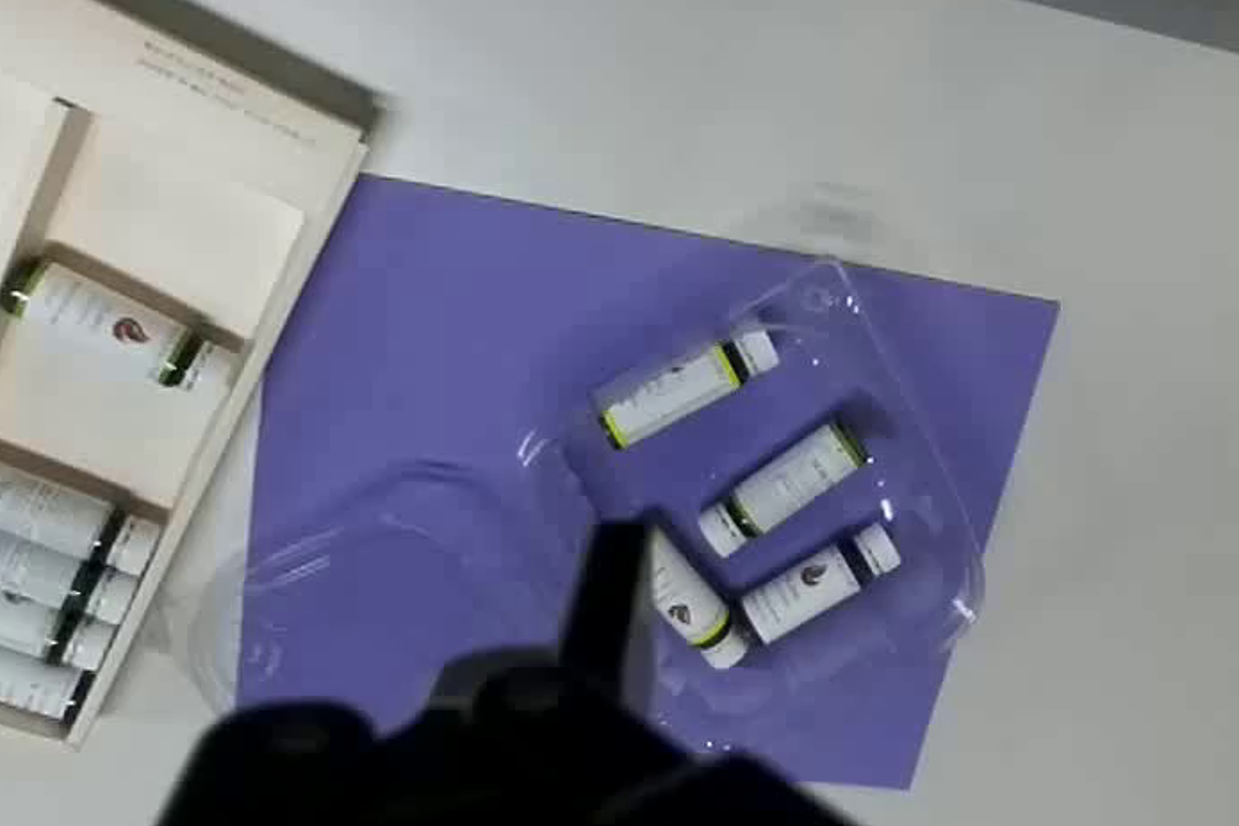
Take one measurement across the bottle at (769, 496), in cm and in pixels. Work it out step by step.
True span ≈ 7.8 cm
Edge pixels: (708, 539), (855, 436)
Span in pixels = √((855 - 708)² + (539 - 436)²) = 179 px
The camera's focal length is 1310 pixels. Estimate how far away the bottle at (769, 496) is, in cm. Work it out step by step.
Distance = focal length × true span / span in pixels = 1310 × 7.8 / 179 = 57.1 cm
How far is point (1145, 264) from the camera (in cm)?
58.8
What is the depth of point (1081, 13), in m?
0.540
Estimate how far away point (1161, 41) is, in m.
0.552
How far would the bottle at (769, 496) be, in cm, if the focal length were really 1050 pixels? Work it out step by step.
Distance = focal length × true span / span in pixels = 1050 × 7.8 / 179 = 45.8 cm
